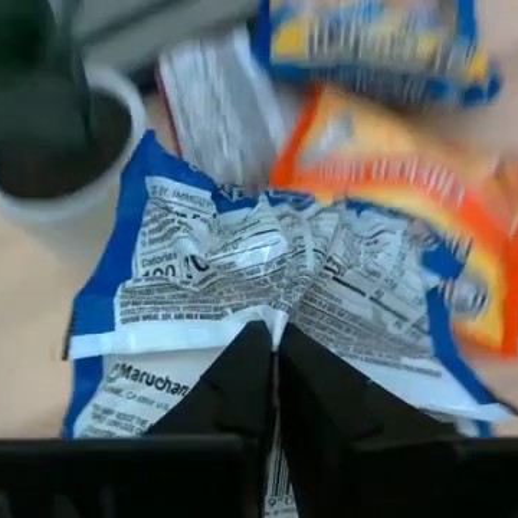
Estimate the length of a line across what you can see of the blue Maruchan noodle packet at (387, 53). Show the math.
Actual size ≈ 12.5 cm
Opposite edges: (256, 53), (487, 53)
Apparent size = 487 − 256 = 231 px
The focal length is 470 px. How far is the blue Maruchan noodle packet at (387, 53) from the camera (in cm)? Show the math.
Depth = focal length × actual size ÷ apparent size = 470 × 12.5 ÷ 231 = 25.4 cm
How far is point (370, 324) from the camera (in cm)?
11.8
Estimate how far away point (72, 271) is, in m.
0.288
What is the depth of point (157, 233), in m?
0.120
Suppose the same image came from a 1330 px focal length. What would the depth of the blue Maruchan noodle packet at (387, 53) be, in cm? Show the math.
Depth = focal length × actual size ÷ apparent size = 1330 × 12.5 ÷ 231 = 72.0 cm
